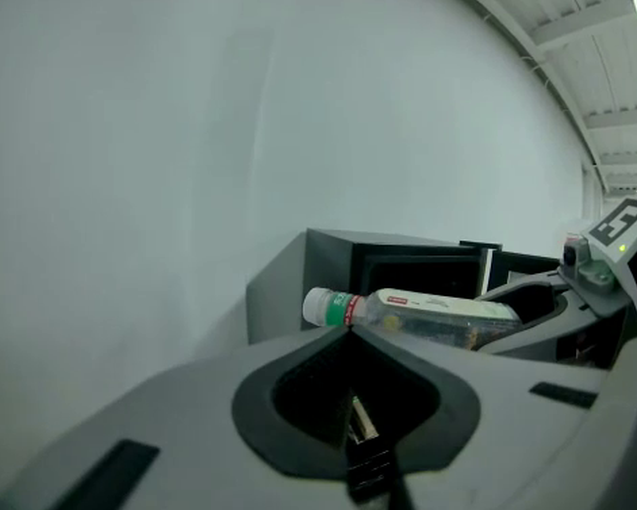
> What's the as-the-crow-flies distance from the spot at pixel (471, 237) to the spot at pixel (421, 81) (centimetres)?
about 78 centimetres
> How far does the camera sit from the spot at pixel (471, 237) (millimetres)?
about 846 millimetres
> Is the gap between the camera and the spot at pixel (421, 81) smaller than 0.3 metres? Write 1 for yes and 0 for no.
0
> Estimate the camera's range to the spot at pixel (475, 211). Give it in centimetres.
about 82 centimetres
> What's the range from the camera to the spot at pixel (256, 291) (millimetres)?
about 644 millimetres
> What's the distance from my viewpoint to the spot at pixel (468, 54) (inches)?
about 25 inches
